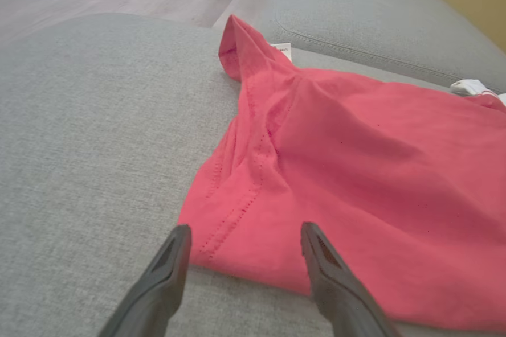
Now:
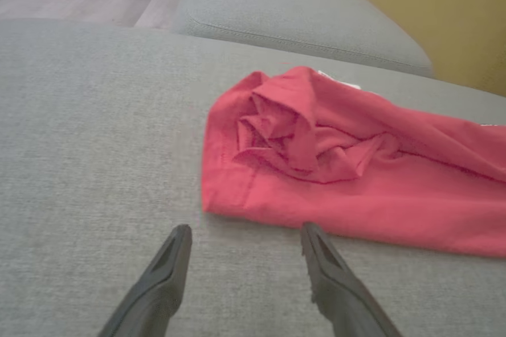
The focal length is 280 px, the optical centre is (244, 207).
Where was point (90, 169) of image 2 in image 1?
[187, 193]
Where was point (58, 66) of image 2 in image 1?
[157, 69]
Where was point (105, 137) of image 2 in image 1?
[204, 156]
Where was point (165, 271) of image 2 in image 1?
on the gripper
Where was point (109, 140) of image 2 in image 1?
[208, 160]
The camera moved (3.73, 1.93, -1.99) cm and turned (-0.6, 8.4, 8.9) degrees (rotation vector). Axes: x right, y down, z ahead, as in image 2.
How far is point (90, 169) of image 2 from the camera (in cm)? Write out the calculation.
Match in image 1: (187, 193)
Lens distortion: small
Corrected for the turn = (187, 193) rotated by (0.6, -8.4, -8.9) degrees = (141, 202)
Parallax in x = 141 - 90 = 51 px
Pixels from centre = 141 - 244 = -103 px
Depth = (focal length × move right - pixels from centre × move ahead) / parallax = (280 × 3.73 - (-103) × (-1.99)) / 51 = (1044.4 - 204.97) / 51 = 839.43 / 51 = 16.5 cm
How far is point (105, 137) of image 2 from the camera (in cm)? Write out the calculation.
Match in image 1: (204, 156)
Lens distortion: small
Corrected for the turn = (204, 156) rotated by (0.6, -8.4, -8.9) degrees = (153, 161)
Parallax in x = 153 - 105 = 48 px
Pixels from centre = 153 - 244 = -91 px
Depth = (focal length × move right - pixels from centre × move ahead) / parallax = (280 × 3.73 - (-91) × (-1.99)) / 48 = (1044.4 - 181.09) / 48 = 863.31 / 48 = 18.0 cm
